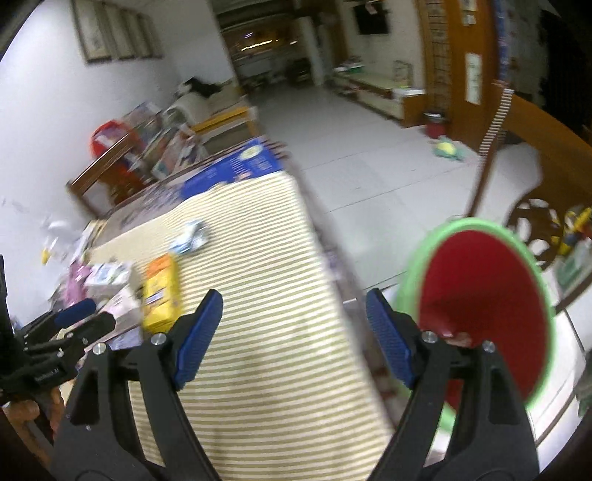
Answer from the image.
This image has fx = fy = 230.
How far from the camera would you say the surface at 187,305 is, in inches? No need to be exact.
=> It's about 12 inches away.
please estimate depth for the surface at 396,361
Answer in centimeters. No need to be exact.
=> Close to 7 centimeters.
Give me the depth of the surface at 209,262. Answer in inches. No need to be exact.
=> Estimated at 14 inches.
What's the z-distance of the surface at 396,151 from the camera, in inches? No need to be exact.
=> It's 69 inches away.
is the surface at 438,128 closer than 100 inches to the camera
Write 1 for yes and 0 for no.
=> 1
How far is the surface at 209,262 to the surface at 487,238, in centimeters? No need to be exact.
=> I get 40 centimeters.
